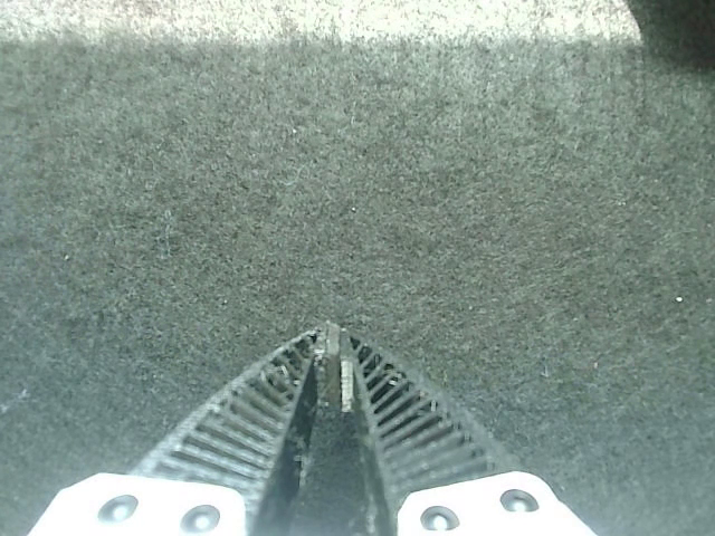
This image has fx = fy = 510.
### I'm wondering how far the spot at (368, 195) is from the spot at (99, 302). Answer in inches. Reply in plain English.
It comes to 3.5 in.

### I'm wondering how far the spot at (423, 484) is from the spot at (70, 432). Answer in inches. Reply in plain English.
It comes to 4.7 in.

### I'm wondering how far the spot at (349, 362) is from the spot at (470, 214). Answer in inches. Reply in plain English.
It comes to 2.3 in.

